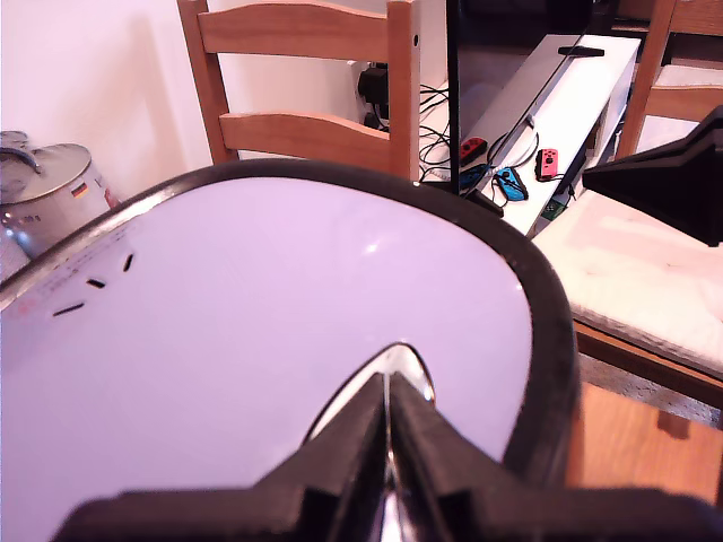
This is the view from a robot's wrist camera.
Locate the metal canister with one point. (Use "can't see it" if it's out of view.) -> 45,198
